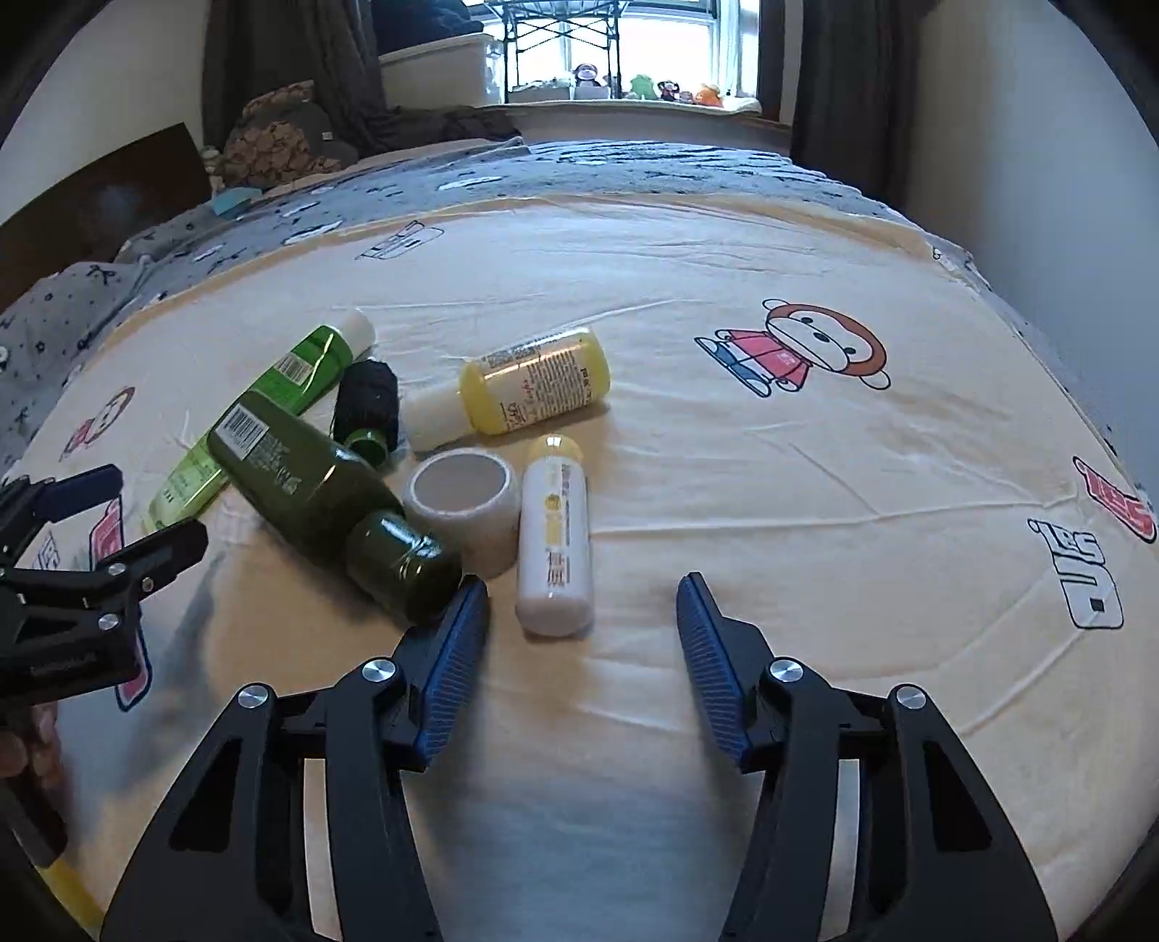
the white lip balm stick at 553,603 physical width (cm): 1.9
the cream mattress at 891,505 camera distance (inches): 5.5
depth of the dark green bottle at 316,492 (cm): 10.1
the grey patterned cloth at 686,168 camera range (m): 0.526
